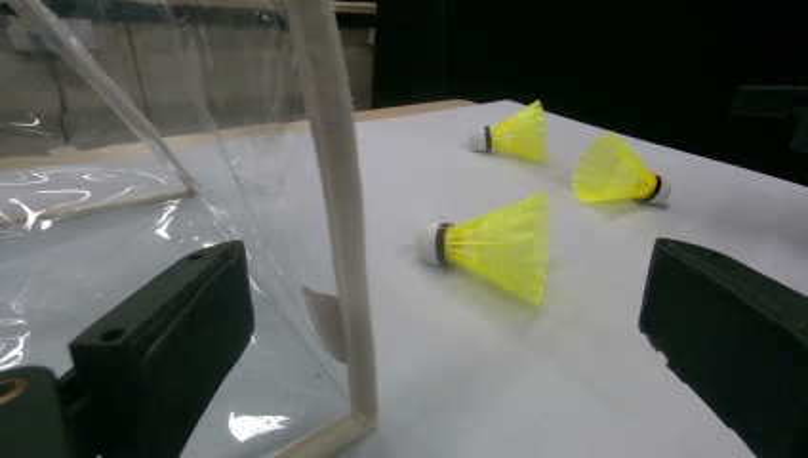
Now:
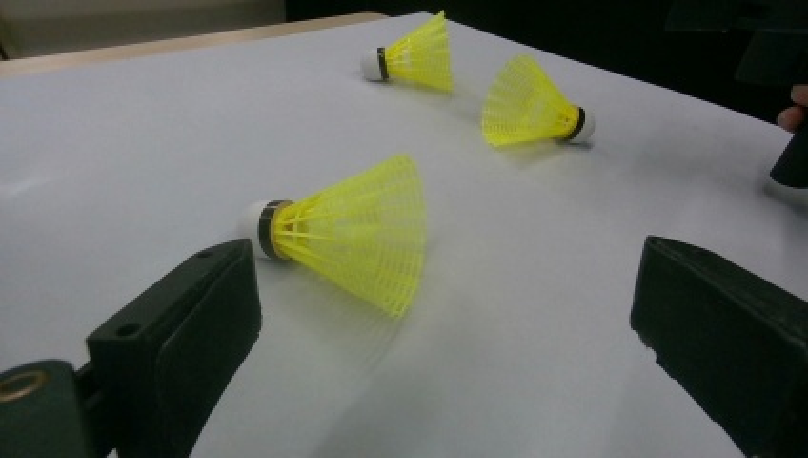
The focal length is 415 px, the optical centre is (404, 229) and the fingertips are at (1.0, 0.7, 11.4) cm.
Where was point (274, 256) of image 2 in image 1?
[443, 261]
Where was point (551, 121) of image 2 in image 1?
[633, 184]
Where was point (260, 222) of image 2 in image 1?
[436, 236]
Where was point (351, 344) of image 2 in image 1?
[503, 320]
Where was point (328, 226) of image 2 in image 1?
[486, 240]
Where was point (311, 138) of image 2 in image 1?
[440, 190]
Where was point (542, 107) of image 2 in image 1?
[625, 174]
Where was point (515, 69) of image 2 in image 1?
[602, 144]
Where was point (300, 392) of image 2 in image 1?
[474, 344]
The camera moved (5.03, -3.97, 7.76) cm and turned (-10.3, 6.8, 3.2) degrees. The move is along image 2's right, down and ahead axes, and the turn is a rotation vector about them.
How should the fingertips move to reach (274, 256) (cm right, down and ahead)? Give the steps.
In image 1: (443, 261)
Lens distortion: small
Without the rotation = (443, 261) rotated by (10.3, -6.8, -3.2) degrees = (393, 185)
Disparity in x = 393 - 274 = 119 px
Pixels from centre = 393 - 404 = -11 px
Depth = (focal length × move right - pixels from centre × move ahead) / disparity = (415 × 5.03 - (-11) × 7.76) / 119 = (2087.45 - (-85.36)) / 119 = 2172.81 / 119 = 18.3 cm
Right of the camera = (x - centre x) × depth / focal length = (274 - 404) × 18.3 / 415 = -5.7 cm
Down from the camera = (y - centre y) × depth / focal length = (256 - 229) × 18.3 / 415 = 1.2 cm
Offset = (right, down, depth) - fingertips = (-5.7, 1.2, 18.3) - (1.0, 0.7, 11.4) = (-6.7, 0.5, 6.9) cm
Between the fingers? no
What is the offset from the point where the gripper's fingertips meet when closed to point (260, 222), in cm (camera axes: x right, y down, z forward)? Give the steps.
In image 1: (436, 236)
Lens distortion: small
Without the rotation = (436, 236) rotated by (10.3, -6.8, -3.2) degrees = (385, 160)
Disparity in x = 385 - 260 = 125 px
Pixels from centre = 385 - 404 = -19 px
Depth = (focal length × move right - pixels from centre × move ahead) / disparity = (415 × 5.03 - (-19) × 7.76) / 125 = (2087.45 - (-147.44)) / 125 = 2234.89 / 125 = 17.9 cm
Right of the camera = (x - centre x) × depth / focal length = (260 - 404) × 17.9 / 415 = -6.2 cm
Down from the camera = (y - centre y) × depth / focal length = (222 - 229) × 17.9 / 415 = -0.3 cm
Offset = (right, down, depth) - fingertips = (-6.2, -0.3, 17.9) - (1.0, 0.7, 11.4) = (-7.2, -1.0, 6.5) cm
Between the fingers? no
